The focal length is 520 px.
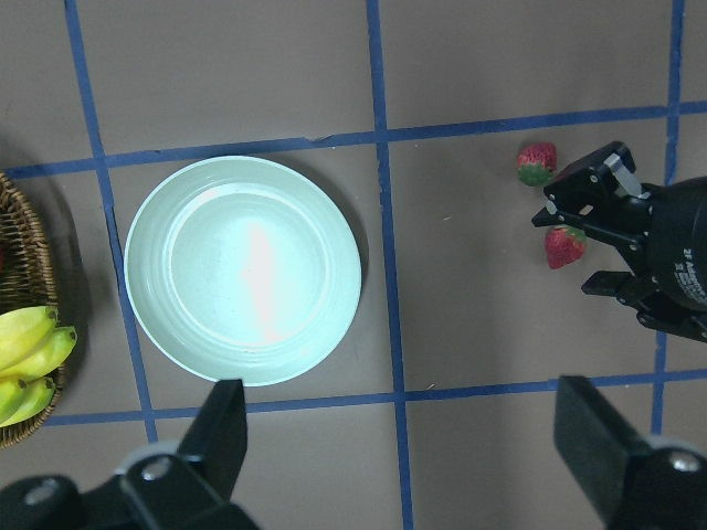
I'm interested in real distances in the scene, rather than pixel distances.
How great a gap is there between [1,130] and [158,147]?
132 mm

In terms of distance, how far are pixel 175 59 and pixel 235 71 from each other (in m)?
0.050

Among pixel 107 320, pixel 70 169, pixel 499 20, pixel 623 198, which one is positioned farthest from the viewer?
pixel 107 320

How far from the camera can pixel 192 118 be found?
42.5 cm

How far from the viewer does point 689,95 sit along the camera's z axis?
417 mm

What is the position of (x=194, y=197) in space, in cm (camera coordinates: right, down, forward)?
(-13.9, -5.5, 42.8)

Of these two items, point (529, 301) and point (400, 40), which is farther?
point (529, 301)

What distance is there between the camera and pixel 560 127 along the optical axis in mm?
423

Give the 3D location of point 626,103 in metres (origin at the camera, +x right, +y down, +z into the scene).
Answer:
(0.215, -0.130, 0.418)

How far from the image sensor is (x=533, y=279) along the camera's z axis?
17.87 inches

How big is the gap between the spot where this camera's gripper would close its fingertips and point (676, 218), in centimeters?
18.7

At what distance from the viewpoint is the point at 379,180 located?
1.428 feet

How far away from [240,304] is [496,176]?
0.246 m

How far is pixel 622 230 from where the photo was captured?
1.008 feet

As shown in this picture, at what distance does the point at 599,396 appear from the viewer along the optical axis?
0.128 m

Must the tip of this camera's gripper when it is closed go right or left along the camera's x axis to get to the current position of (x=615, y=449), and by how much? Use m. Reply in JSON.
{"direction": "right", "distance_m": 0.042}

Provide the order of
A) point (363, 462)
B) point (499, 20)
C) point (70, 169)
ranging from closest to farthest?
1. point (499, 20)
2. point (70, 169)
3. point (363, 462)

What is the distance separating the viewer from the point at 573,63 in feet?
1.352

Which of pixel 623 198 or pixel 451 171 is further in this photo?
pixel 451 171

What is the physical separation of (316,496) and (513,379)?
0.732ft

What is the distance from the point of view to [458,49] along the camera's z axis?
0.411 meters

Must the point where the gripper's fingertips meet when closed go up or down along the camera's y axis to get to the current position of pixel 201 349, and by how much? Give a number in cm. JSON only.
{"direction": "down", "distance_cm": 3.8}

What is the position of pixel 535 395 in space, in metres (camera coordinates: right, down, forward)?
(0.160, 0.123, 0.480)

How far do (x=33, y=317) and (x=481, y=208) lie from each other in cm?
35.7

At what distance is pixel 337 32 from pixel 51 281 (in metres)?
0.307

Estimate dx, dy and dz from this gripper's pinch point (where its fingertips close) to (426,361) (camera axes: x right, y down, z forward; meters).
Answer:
(0.047, 0.051, 0.314)

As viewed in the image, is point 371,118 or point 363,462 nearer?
point 371,118
